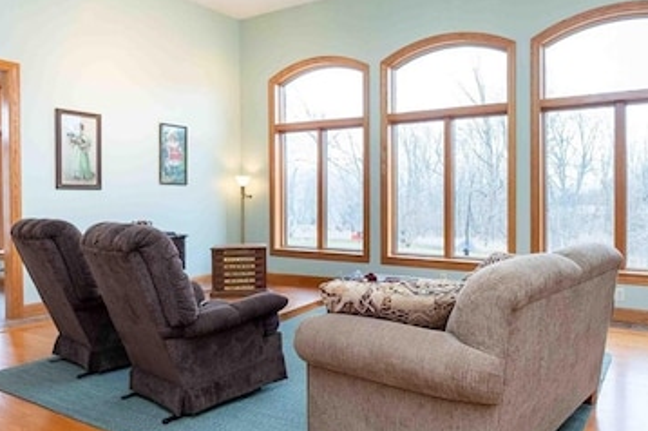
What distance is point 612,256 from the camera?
2.59 m

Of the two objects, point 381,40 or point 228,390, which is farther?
point 381,40

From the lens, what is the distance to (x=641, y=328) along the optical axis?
460 cm

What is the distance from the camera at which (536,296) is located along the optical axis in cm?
182

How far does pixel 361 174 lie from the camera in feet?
22.2

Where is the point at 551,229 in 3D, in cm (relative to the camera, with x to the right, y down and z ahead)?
(235, 15, 527)

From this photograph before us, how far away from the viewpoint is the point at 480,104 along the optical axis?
19.0ft

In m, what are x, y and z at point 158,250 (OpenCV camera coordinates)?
(-0.80, 0.18, 2.69)

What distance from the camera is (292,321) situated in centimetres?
526

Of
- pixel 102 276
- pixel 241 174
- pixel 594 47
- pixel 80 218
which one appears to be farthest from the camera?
pixel 241 174

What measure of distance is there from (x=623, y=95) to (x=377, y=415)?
4.25 m

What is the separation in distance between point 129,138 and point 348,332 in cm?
522

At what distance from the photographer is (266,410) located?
296cm

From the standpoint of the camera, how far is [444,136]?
6058 millimetres

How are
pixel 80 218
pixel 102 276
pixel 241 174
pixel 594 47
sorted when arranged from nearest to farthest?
pixel 102 276, pixel 594 47, pixel 80 218, pixel 241 174

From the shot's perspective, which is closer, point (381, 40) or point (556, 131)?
point (556, 131)

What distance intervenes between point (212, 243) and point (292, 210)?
3.95 feet

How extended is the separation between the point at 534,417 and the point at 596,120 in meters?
3.93

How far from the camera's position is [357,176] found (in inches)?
269

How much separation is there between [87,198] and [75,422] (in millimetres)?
3671

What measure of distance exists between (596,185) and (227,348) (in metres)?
3.94

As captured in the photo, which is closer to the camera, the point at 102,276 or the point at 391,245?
the point at 102,276

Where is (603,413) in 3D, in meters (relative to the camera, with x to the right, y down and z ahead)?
(1.56, 1.11, 2.76)
